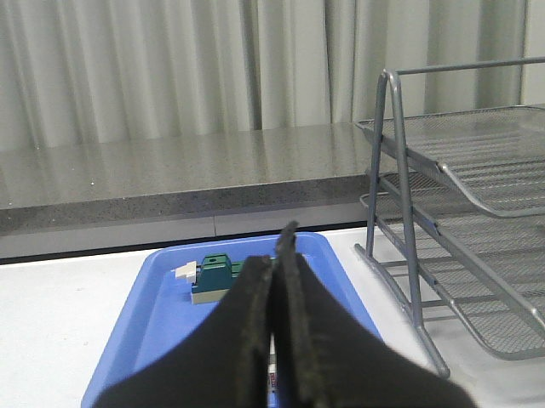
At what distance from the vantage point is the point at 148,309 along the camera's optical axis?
1.659 feet

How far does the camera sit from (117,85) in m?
1.22

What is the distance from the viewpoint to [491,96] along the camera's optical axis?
1.29 meters

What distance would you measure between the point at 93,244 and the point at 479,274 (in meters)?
0.60

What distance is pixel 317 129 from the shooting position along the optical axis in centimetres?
117.0

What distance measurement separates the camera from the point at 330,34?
3.960 ft

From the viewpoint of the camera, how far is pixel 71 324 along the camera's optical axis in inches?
19.96

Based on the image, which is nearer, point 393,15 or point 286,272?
point 286,272

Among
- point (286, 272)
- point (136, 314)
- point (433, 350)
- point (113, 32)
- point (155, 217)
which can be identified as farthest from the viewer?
point (113, 32)

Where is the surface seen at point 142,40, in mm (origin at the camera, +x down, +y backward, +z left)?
(-396, -1148, 357)

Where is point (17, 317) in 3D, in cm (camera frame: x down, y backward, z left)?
(16.7, -53.0, 32.2)

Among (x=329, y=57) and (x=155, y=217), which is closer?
(x=155, y=217)

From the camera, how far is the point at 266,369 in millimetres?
91

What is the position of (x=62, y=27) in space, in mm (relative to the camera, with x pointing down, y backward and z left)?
(-439, -1170, 585)

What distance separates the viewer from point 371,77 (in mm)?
1248

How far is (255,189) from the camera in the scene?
686 mm

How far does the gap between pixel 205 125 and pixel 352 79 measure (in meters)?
0.46

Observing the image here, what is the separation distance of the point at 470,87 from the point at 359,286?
96.7 cm

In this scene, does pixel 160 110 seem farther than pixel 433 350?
Yes

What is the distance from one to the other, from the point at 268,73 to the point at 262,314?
117.9 centimetres

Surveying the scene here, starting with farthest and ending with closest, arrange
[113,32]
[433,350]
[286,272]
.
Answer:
1. [113,32]
2. [433,350]
3. [286,272]

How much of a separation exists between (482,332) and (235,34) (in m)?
1.00

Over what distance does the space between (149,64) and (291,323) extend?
1202mm
